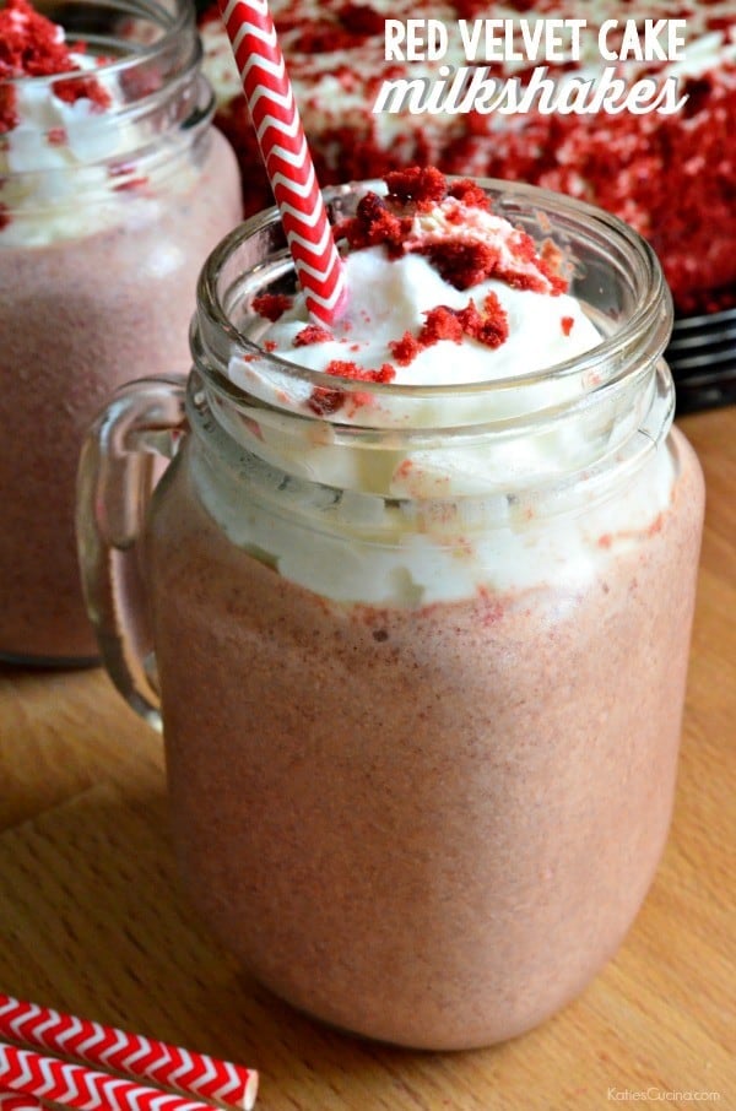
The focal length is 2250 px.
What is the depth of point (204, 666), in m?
0.35
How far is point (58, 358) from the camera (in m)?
0.43
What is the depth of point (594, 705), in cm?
34.1
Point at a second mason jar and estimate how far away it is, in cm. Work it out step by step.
Location: (410, 649)
Endpoints: (361, 189), (428, 1047)
Size in pixels = sqrt((428 - 361)^2 + (1047 - 189)^2) = 861 px
True size ≈ 13.2 cm
Distance = focal length * true size / size in pixels = 2250 * 13.2 / 861 = 34.5 cm
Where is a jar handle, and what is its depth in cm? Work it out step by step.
Location: (123, 524)
Endpoints: (133, 708), (135, 381)
Size in pixels = sqrt((135 - 133)^2 + (708 - 381)^2) = 327 px
True size ≈ 5.8 cm
Distance = focal length * true size / size in pixels = 2250 * 5.8 / 327 = 39.9 cm
